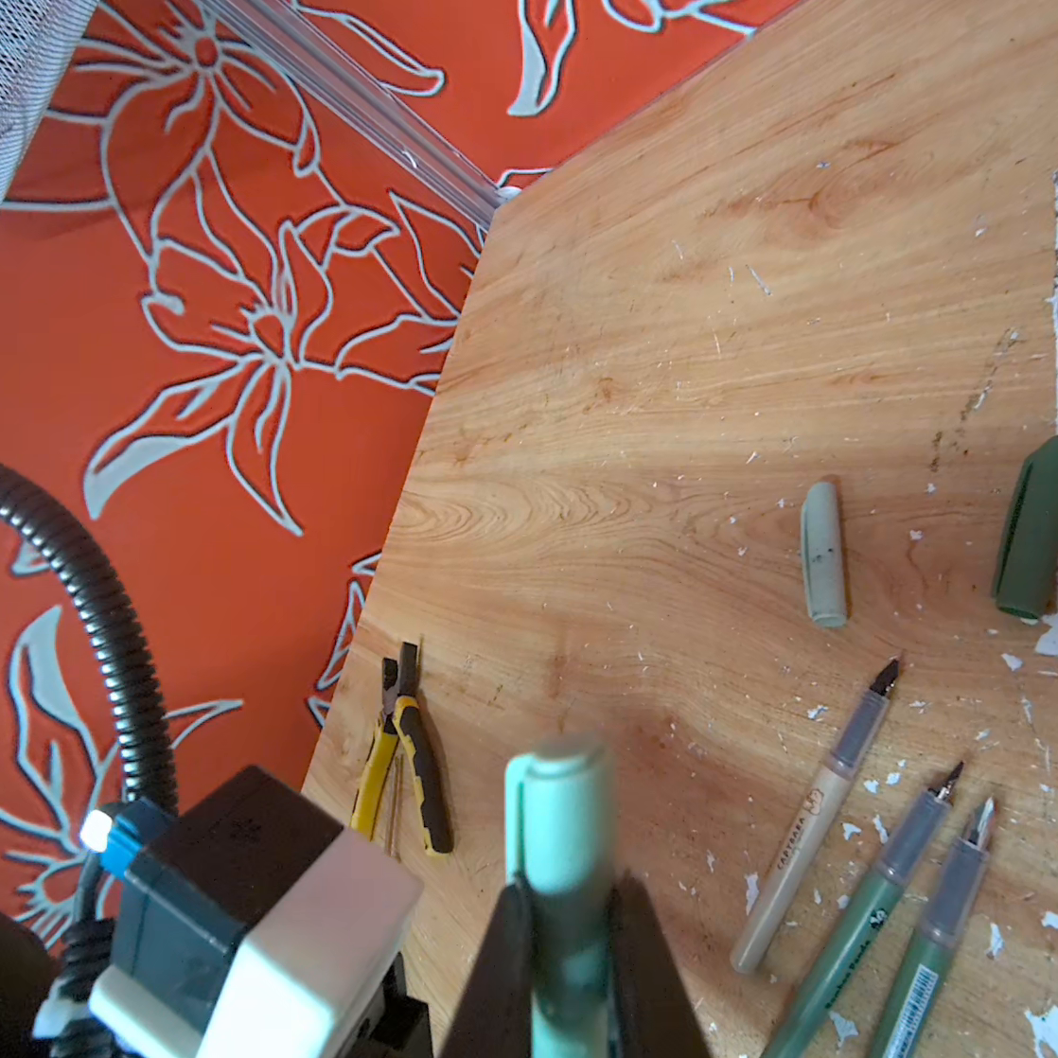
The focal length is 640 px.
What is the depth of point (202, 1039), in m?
0.116
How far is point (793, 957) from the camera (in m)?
0.232
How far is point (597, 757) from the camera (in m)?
0.086
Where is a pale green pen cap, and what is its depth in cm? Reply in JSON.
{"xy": [559, 783], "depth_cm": 8.4}
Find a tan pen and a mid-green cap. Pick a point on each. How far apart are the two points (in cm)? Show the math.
Tan pen: pixel (837, 770), depth ≈ 23.2 cm
Mid-green cap: pixel (1045, 490), depth ≈ 21.1 cm
Gap across the image ≈ 11.2 cm
Depth gap = 23.2 - 21.1 = 2.1 cm
Straight-line distance = √(gap across the image² + depth gap²) = √(11.2² + 2.1²) = 11.4 cm
